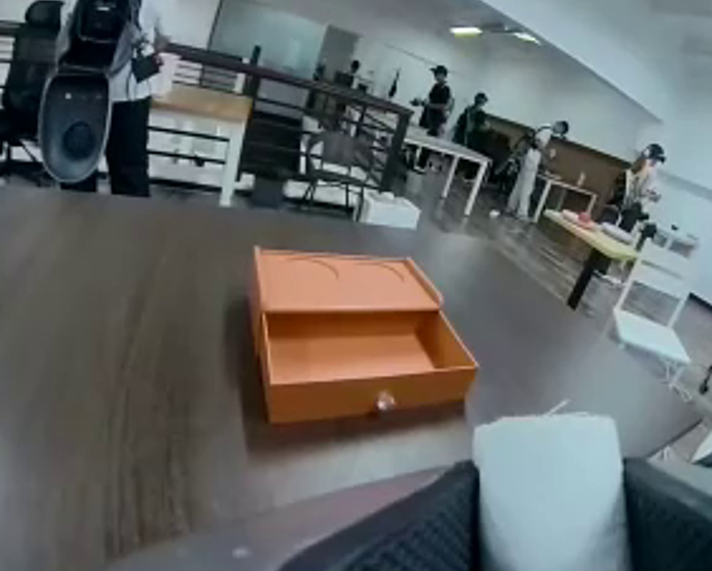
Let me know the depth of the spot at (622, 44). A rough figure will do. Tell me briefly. The depth of the spot at (622, 44) is 3.2m.
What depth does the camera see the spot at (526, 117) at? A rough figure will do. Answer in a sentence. The z-distance from the camera to the spot at (526, 117) is 5.0m.
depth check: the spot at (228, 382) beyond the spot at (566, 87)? Nope
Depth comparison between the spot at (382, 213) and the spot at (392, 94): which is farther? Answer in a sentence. Seen from the camera, of the spot at (382, 213) and the spot at (392, 94) the further one is the spot at (392, 94).
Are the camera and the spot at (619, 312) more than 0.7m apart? Yep
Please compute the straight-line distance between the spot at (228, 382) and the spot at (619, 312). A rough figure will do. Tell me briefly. The spot at (228, 382) and the spot at (619, 312) are 2.0m apart.
